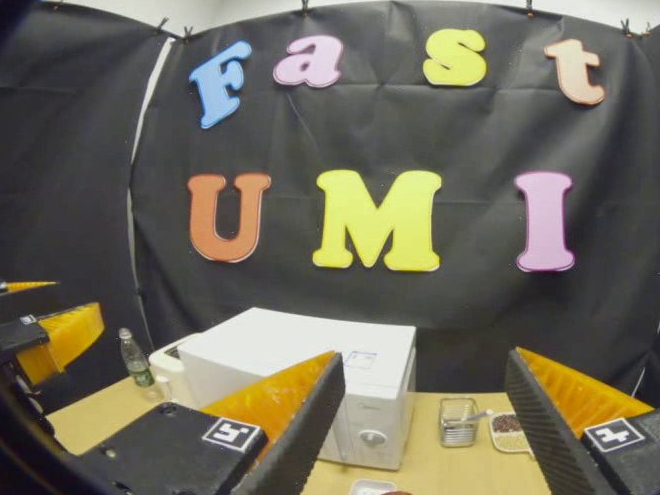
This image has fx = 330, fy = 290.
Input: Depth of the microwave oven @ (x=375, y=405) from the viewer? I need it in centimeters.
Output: 41.4 centimeters
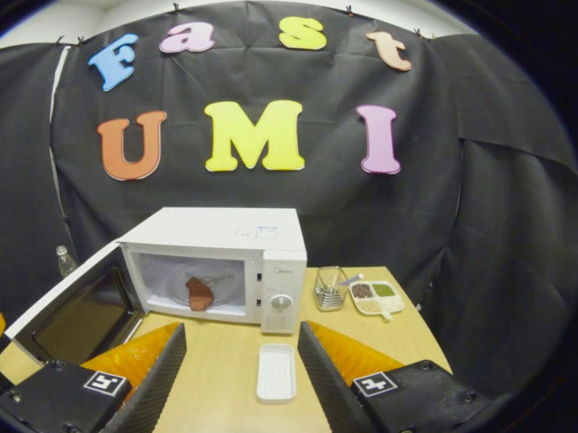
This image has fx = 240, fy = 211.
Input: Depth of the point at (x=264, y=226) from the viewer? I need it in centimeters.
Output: 55.2 centimeters
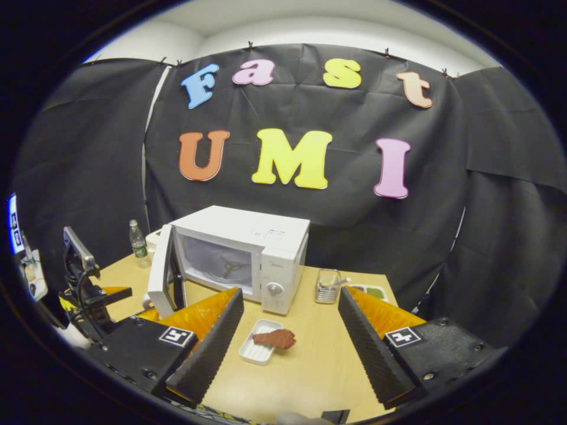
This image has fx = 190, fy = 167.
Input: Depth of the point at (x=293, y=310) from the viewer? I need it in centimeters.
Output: 52.1 centimeters
